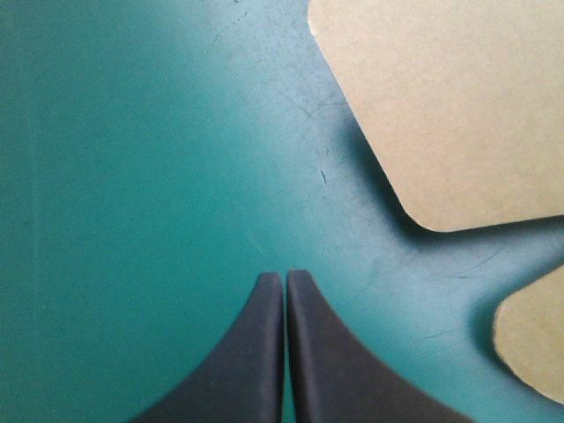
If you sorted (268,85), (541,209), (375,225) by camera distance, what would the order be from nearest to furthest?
(541,209)
(375,225)
(268,85)

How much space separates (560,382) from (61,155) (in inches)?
12.16

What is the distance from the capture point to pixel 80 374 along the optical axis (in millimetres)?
250

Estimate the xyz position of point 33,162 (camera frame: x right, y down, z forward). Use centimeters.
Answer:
(-16.3, -1.8, 29.4)

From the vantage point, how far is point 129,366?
24.6 cm

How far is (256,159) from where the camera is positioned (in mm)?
263

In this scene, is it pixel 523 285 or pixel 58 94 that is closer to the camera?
pixel 523 285

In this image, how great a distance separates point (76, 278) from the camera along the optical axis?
0.873ft

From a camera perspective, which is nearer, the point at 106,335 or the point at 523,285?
the point at 523,285

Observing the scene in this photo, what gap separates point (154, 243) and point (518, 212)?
0.20 metres

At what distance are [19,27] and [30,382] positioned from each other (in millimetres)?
248

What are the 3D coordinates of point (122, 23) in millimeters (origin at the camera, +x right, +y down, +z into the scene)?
(-110, -118, 310)

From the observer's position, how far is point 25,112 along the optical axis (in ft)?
1.00

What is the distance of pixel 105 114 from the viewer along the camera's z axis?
293mm

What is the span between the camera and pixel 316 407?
61 millimetres

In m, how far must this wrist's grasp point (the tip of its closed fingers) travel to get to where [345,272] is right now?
0.12

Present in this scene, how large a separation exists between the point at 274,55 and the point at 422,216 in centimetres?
13.9

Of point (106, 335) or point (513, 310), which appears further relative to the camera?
point (106, 335)

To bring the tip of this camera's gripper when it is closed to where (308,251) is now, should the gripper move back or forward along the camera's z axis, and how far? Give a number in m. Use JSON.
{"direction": "forward", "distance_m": 0.122}

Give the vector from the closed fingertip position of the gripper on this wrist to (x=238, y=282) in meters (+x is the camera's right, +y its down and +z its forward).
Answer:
(-0.024, 0.021, 0.125)

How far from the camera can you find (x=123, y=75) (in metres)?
0.30

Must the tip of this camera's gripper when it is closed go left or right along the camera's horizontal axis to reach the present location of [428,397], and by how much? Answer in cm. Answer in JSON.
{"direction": "right", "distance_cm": 2.0}

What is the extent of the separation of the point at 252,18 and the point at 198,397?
0.27m

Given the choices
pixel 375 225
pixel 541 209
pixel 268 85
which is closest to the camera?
pixel 541 209

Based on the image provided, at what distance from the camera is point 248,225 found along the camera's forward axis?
0.830ft

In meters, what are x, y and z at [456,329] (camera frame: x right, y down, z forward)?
(0.088, 0.069, 0.217)

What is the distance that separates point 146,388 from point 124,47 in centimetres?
22.0
